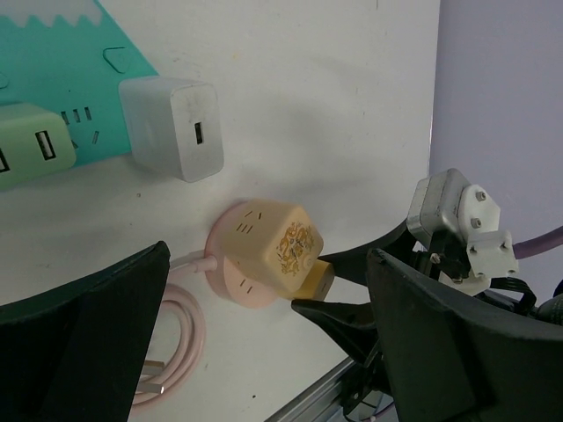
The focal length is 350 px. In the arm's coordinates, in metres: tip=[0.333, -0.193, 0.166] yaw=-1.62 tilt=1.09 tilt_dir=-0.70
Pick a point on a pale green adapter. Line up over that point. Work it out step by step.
Pale green adapter: at (31, 141)
Going straight down, the gripper lands at: (114, 221)
Offset right in the picture ≈ -0.066 m
Offset up in the picture ≈ 0.048 m
Picture right, in the arm's axes = (cos(yaw), sin(yaw)) = (cos(-1.62), sin(-1.62)) = (-0.049, -0.999)
Picture up, in the arm's axes = (-sin(yaw), cos(yaw)) = (0.999, -0.049)
Move = offset right × picture right + offset up × picture up = -0.066 × (-0.049, -0.999) + 0.048 × (0.999, -0.049) = (0.051, 0.064) m
New position = tip + move = (0.333, -0.193) + (0.051, 0.064) = (0.384, -0.129) m
Distance to move = √(0.051² + 0.064²) = 0.082 m
Already lined up (within 0.02 m)? 0.082 ≥ 0.02, so no
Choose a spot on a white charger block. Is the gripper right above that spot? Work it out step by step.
White charger block: at (171, 127)
Going straight down, the gripper lands at: (114, 221)
Offset right in the picture ≈ -0.004 m
Offset up in the picture ≈ 0.059 m
Picture right, in the arm's axes = (cos(yaw), sin(yaw)) = (cos(-1.62), sin(-1.62)) = (-0.049, -0.999)
Picture up, in the arm's axes = (-sin(yaw), cos(yaw)) = (0.999, -0.049)
Move = offset right × picture right + offset up × picture up = -0.004 × (-0.049, -0.999) + 0.059 × (0.999, -0.049) = (0.059, 0.001) m
New position = tip + move = (0.333, -0.193) + (0.059, 0.001) = (0.392, -0.192) m
Distance to move = √(0.059² + 0.001²) = 0.059 m
Lined up (within 0.02 m)? 0.059 ≥ 0.02, so no
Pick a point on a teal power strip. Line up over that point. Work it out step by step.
Teal power strip: at (53, 61)
Going straight down, the gripper lands at: (114, 221)
Offset right in the picture ≈ -0.047 m
Offset up in the picture ≈ 0.093 m
Picture right, in the arm's axes = (cos(yaw), sin(yaw)) = (cos(-1.62), sin(-1.62)) = (-0.049, -0.999)
Picture up, in the arm's axes = (-sin(yaw), cos(yaw)) = (0.999, -0.049)
Move = offset right × picture right + offset up × picture up = -0.047 × (-0.049, -0.999) + 0.093 × (0.999, -0.049) = (0.095, 0.042) m
New position = tip + move = (0.333, -0.193) + (0.095, 0.042) = (0.428, -0.151) m
Distance to move = √(0.095² + 0.042²) = 0.104 m
Already lined up (within 0.02 m)? 0.104 ≥ 0.02, so no
